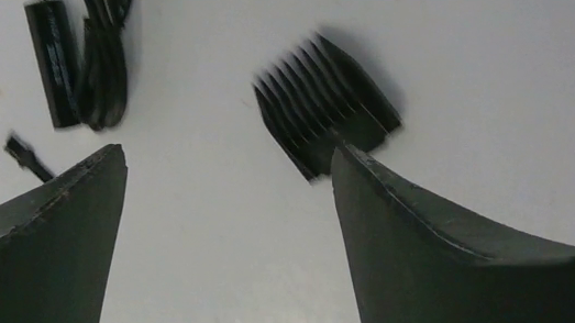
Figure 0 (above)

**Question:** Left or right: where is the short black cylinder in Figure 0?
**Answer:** left

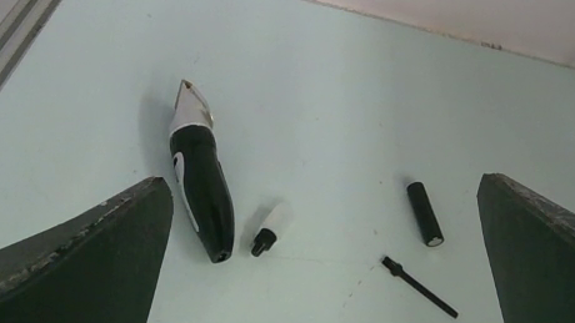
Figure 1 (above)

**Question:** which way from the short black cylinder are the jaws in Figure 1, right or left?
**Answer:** left

